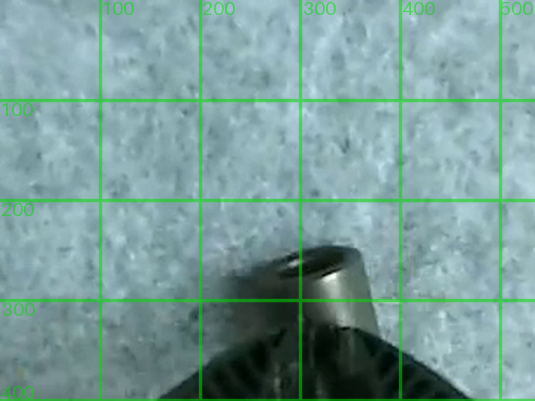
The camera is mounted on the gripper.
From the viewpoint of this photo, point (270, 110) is one hundred twenty millimetres away.
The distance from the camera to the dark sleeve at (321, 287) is one hundred eleven millimetres.
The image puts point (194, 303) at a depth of one hundred thirty-three millimetres.
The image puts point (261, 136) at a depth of one hundred twenty-two millimetres.
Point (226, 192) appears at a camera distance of one hundred twenty-six millimetres.
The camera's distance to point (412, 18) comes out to one hundred thirteen millimetres.
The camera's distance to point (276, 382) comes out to one hundred six millimetres.
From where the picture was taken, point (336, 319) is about one hundred thirteen millimetres away.
